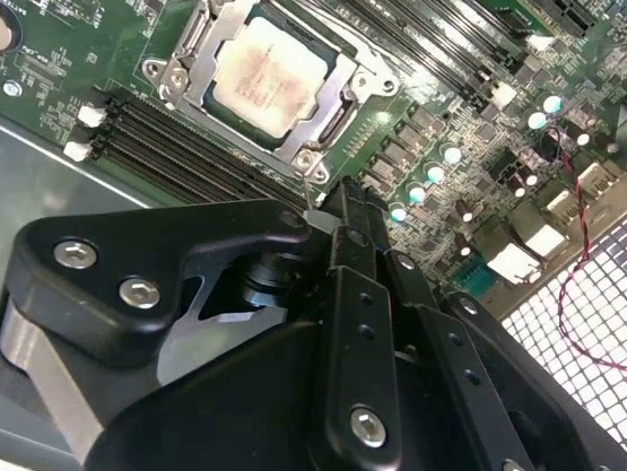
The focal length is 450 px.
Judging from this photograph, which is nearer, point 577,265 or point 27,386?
point 27,386

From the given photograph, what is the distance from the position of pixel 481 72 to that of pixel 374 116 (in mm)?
52

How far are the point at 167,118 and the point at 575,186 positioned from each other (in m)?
0.201

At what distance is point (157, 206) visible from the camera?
9.57 inches

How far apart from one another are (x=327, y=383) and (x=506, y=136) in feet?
0.623

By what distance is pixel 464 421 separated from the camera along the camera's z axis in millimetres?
71

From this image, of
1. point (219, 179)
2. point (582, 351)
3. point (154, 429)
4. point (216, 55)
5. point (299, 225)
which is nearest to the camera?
point (154, 429)

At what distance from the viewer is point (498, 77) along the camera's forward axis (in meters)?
0.192

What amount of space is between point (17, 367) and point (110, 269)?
24mm

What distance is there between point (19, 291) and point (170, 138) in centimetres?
16.8

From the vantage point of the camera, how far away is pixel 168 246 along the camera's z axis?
0.273ft

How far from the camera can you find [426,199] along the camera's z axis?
238 mm

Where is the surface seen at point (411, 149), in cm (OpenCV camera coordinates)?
(4.9, -4.3, 22.2)

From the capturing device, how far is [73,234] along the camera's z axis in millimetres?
74

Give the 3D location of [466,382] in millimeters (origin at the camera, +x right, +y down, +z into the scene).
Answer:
(27, 26, 80)

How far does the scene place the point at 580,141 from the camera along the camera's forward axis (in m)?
0.206

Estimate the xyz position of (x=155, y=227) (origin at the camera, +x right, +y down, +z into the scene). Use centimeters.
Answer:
(-3.0, -0.2, 8.6)

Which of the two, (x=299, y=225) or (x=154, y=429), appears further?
(x=299, y=225)

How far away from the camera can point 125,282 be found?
0.071 metres

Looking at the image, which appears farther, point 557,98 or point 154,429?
point 557,98

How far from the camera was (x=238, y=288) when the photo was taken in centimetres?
10.7

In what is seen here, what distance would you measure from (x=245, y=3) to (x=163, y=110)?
0.215 feet

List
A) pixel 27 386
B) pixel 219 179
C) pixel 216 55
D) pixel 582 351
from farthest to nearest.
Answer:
pixel 219 179, pixel 216 55, pixel 582 351, pixel 27 386
